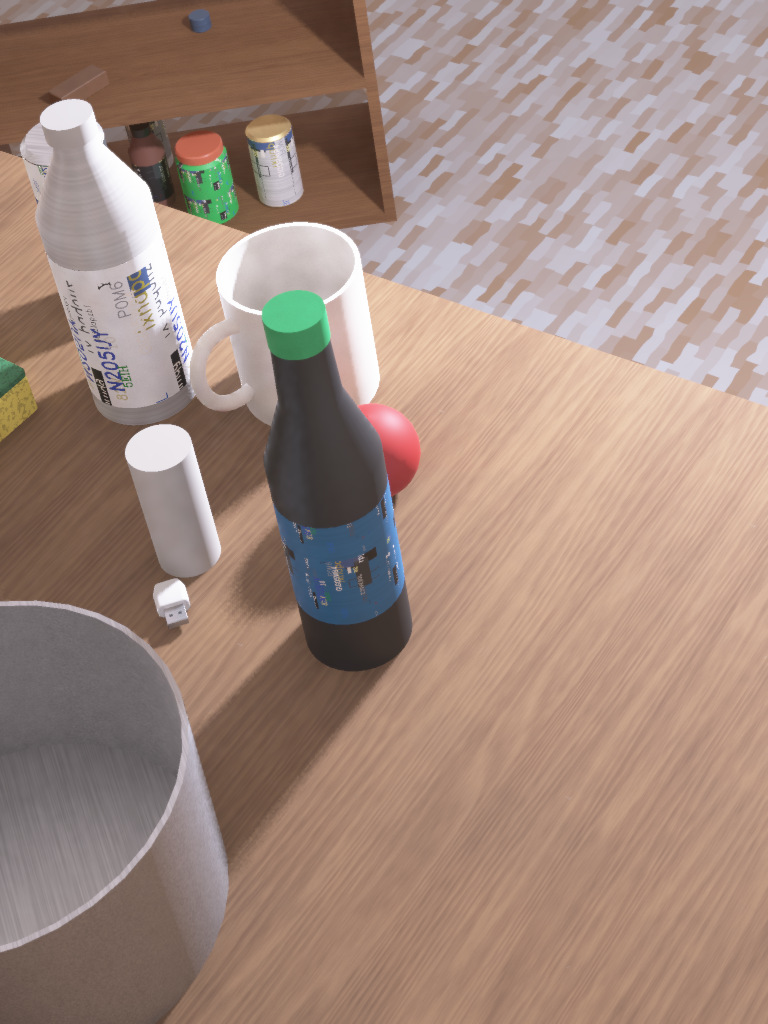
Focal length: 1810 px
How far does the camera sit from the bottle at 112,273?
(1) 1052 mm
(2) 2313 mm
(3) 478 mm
1
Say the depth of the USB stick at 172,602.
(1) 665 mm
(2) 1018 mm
2
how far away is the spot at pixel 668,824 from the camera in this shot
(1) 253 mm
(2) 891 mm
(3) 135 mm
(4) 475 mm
2
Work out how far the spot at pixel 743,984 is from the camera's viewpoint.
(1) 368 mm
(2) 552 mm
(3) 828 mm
3
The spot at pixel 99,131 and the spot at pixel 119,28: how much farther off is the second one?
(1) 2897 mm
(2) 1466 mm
2
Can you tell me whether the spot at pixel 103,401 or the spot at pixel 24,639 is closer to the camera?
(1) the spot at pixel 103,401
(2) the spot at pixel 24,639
2
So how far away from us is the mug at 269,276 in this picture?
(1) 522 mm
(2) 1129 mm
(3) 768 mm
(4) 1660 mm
2
